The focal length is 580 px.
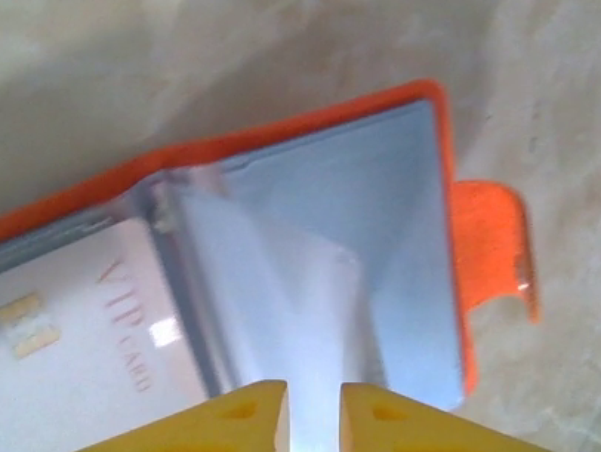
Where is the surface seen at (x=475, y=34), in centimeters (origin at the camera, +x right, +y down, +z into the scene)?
(6.0, -6.5, 19.3)

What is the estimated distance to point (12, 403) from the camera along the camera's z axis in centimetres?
11.1

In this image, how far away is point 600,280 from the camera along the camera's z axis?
11.55 inches

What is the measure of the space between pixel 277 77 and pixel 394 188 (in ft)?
0.134

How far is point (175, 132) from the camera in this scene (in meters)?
0.132

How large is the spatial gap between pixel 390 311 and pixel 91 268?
7.4cm

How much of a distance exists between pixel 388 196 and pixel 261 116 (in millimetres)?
38

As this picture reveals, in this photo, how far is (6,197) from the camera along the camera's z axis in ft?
0.372

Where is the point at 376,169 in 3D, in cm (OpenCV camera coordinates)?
(1.8, -1.3, 13.9)

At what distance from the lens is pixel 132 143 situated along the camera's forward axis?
12.7cm

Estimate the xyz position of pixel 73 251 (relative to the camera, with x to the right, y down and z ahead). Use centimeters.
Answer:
(-4.3, 0.5, 11.1)

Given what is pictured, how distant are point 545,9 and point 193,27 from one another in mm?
151

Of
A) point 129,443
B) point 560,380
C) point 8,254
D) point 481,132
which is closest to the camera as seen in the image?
point 129,443

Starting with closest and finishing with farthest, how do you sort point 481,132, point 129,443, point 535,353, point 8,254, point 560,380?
1. point 129,443
2. point 8,254
3. point 481,132
4. point 535,353
5. point 560,380

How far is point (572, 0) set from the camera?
0.227 meters

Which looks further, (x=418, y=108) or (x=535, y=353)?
(x=535, y=353)

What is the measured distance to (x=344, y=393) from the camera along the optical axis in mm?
87

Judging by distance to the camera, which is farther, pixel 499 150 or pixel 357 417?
pixel 499 150

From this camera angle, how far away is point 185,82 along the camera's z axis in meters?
0.131

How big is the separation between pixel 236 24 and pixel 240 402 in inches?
3.54

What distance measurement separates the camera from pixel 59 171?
0.389 ft

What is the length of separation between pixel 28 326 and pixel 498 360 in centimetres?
19.3

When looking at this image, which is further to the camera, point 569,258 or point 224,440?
point 569,258
